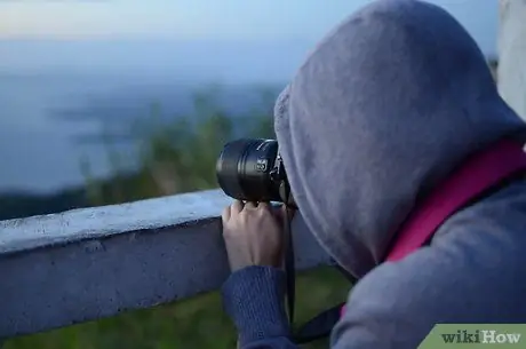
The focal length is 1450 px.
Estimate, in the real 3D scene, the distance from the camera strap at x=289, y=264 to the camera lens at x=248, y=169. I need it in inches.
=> 5.3 in
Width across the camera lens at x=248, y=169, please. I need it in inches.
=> 3.1 in
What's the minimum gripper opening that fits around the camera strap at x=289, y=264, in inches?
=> 0.5 in
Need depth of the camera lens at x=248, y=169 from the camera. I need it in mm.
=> 1859 mm
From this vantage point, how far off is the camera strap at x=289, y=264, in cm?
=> 187.7 cm
